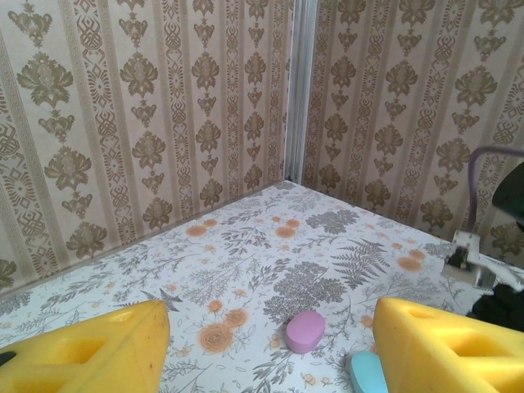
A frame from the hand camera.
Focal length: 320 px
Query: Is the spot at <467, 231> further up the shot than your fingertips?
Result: yes
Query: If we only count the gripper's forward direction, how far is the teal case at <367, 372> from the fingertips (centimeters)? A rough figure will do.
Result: 16 centimeters
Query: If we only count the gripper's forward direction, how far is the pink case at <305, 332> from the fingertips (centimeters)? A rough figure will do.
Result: 22 centimeters
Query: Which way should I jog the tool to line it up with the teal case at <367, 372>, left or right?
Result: right
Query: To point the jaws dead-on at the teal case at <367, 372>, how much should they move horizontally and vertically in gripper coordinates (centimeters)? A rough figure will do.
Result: right 11 centimeters / down 26 centimeters
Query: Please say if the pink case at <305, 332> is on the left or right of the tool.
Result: right
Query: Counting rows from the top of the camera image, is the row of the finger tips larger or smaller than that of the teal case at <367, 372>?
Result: smaller
